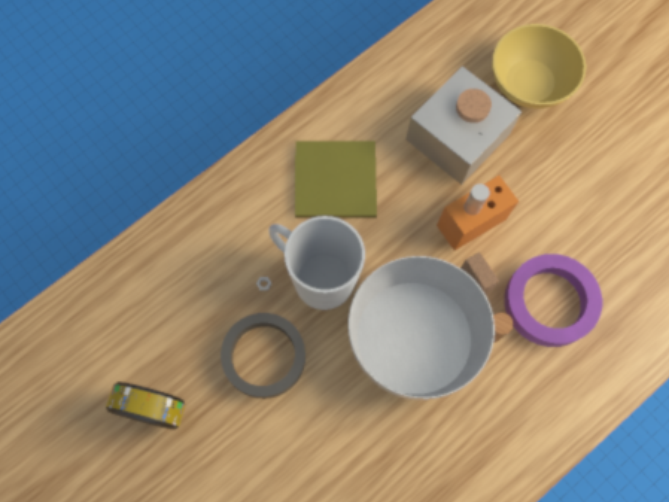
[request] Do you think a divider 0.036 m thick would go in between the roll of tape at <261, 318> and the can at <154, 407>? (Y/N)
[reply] Y.
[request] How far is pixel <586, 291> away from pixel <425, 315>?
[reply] 0.194 m.
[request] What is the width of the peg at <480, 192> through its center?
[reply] 0.020 m.
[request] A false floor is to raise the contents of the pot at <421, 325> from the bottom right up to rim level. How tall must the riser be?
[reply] 0.068 m.
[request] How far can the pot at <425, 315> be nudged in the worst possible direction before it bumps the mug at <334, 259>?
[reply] 0.007 m.
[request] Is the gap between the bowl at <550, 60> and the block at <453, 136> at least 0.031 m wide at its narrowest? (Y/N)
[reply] N.
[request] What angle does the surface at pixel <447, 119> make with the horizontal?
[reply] 0°.
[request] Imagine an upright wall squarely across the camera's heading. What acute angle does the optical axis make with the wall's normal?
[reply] 71°.
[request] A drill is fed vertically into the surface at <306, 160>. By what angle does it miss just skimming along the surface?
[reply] 90°.
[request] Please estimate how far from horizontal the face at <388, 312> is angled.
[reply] 0°.
